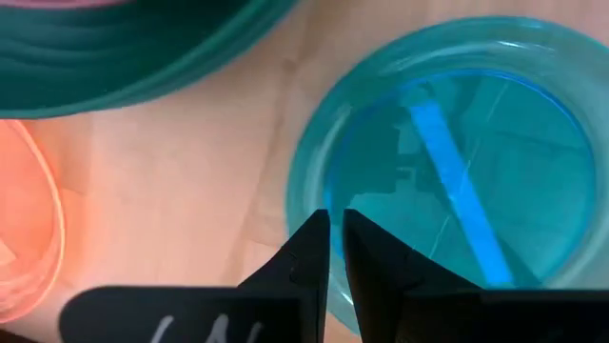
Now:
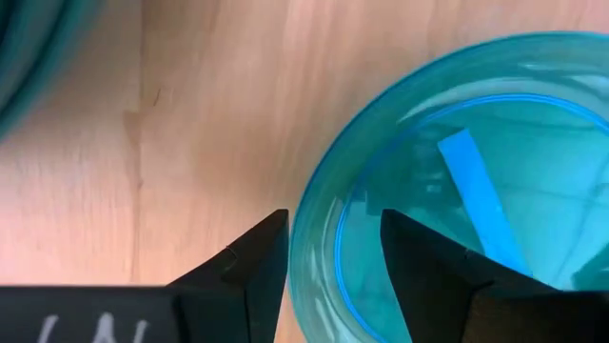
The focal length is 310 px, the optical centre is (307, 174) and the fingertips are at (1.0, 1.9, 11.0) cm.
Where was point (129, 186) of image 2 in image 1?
[271, 122]
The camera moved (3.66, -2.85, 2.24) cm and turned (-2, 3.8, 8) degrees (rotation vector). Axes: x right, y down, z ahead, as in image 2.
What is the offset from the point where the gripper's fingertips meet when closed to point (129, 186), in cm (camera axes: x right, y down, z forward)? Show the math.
In image 1: (271, 122)
Lens distortion: small
With the camera's turn undone = (271, 122) rotated by (2, -3.8, -8) degrees = (242, 117)
Disparity in x = 242 - 129 = 113 px
Pixels from centre = 242 - 307 = -65 px
Depth = (focal length * move right - pixels from centre * move ahead) / disparity = (310 * 3.66 - (-65) * 2.24) / 113 = (1134.6 - (-145.6)) / 113 = 1280.2 / 113 = 11.3 cm
Right of the camera = (x - centre x) * depth / focal length = (129 - 307) * 11.3 / 310 = -6.5 cm
Down from the camera = (y - centre y) * depth / focal length = (186 - 174) * 11.3 / 310 = 0.4 cm
From the fingertips = (right, down, depth) - fingertips = (-6.5, 0.4, 11.3) - (1.0, 1.9, 11.0) = (-7.5, -1.5, 0.3) cm
Between the fingers? no
